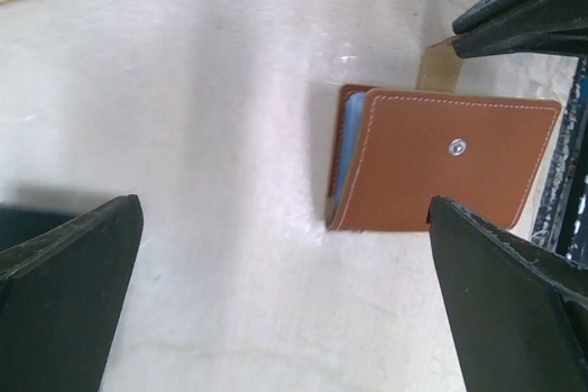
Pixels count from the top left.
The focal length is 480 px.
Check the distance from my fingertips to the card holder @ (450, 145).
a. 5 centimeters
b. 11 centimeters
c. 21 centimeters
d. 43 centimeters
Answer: b
